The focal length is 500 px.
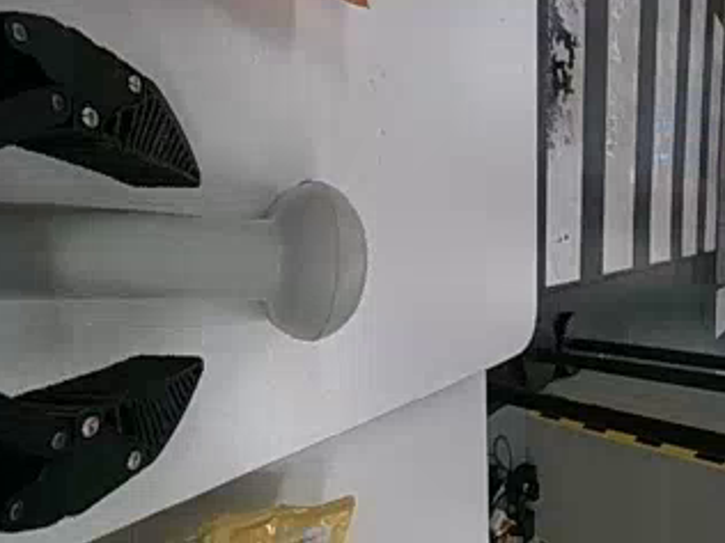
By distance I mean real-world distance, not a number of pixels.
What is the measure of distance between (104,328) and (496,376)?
74.96 inches

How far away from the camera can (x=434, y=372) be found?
14.20 inches

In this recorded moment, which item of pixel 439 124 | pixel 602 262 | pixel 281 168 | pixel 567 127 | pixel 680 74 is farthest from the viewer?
pixel 680 74

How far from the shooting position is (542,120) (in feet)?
6.989

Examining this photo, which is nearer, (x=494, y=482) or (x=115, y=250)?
(x=115, y=250)

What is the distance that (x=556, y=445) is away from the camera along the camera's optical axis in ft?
6.821

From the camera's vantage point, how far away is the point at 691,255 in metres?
4.326

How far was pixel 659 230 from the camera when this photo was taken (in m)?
3.516

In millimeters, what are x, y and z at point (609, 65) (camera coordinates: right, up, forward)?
(1335, 1119, 2662)

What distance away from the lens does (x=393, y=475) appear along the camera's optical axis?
38.6 cm

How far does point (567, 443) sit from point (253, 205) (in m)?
2.150

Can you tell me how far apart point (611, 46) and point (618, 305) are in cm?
147.7

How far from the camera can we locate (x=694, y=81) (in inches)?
158.49

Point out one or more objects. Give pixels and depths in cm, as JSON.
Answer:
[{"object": "pale grey scanner", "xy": [320, 260], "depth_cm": 20.5}]

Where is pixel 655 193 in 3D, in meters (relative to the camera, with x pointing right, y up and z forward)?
(2.021, 0.539, 3.405)

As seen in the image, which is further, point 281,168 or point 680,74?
point 680,74

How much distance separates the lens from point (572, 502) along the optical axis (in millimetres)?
2034

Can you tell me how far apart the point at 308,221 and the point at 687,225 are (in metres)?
4.771
